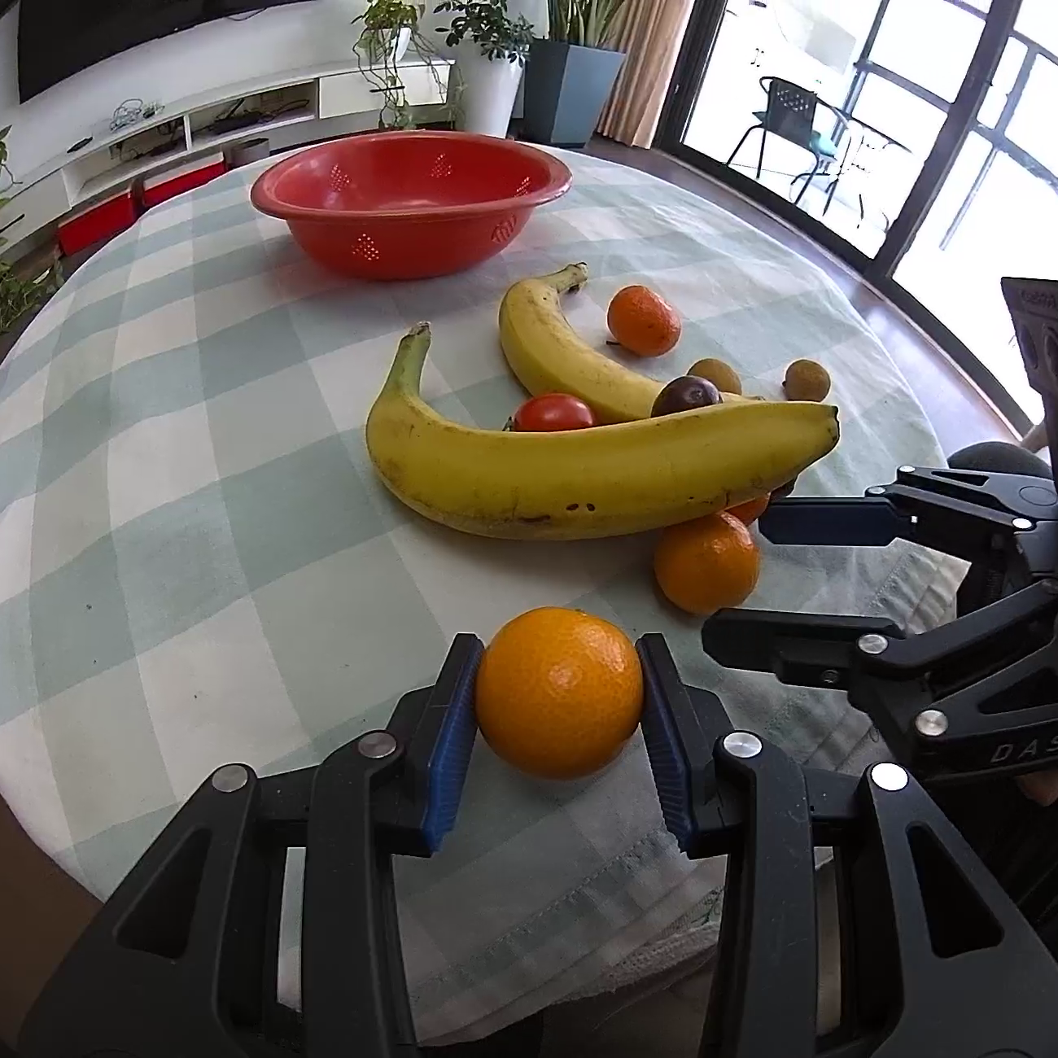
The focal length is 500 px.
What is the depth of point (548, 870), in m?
0.115
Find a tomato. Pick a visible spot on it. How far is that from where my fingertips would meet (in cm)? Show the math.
Where the fingertips would meet: at (556, 652), depth ≈ 13.1 cm
Tomato: at (557, 409), depth ≈ 17.8 cm
Ahead = object depth - fingertip depth = 17.8 - 13.1 = 4.7 cm
Right of the fingertips ≈ 0.0 cm
Down from the fingertips ≈ -7.5 cm
Straight-line distance = √(ahead² + right² + down²) = √(4.7² + 0.0² + (-7.5)²) = 8.9 cm
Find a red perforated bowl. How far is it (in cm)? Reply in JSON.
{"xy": [426, 211], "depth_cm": 19.3}
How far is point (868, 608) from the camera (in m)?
0.183
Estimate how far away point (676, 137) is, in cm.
207.6
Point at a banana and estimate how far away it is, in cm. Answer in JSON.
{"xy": [620, 479], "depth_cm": 14.1}
